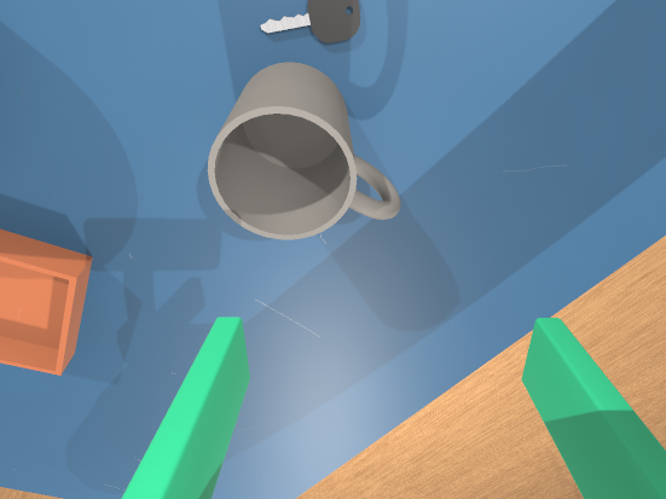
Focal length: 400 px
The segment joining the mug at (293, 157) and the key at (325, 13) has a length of 0.08 meters.
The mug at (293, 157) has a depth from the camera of 0.25 meters.
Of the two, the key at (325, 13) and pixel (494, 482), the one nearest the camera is the key at (325, 13).
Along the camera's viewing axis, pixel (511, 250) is 0.31 meters out.
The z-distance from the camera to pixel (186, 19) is 0.21 meters.
